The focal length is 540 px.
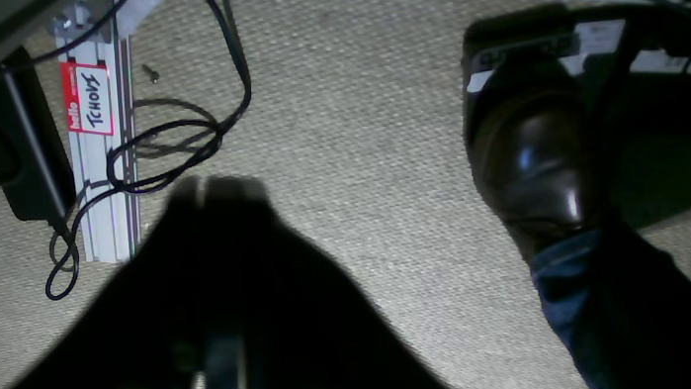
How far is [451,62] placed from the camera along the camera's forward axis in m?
0.648

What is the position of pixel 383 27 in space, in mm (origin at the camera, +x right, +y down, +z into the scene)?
(35, -178, 623)

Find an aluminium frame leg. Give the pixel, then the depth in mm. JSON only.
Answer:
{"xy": [98, 156], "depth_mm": 622}

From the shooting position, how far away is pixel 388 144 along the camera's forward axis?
694 millimetres

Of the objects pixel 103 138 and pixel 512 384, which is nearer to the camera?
pixel 103 138

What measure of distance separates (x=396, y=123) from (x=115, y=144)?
0.337 metres

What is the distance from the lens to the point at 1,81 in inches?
21.99

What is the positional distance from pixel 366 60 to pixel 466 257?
1.039 ft

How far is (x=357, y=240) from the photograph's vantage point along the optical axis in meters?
0.770

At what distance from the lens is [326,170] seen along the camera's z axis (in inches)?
27.93

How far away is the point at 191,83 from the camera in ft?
2.077

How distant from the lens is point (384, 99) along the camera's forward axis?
66.4 centimetres

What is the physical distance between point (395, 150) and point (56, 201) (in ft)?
1.428

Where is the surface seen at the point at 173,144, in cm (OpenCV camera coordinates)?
(-21.7, -6.5, 66.6)

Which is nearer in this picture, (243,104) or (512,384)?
(243,104)

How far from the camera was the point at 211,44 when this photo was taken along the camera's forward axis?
613 mm

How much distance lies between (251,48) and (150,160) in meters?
0.194
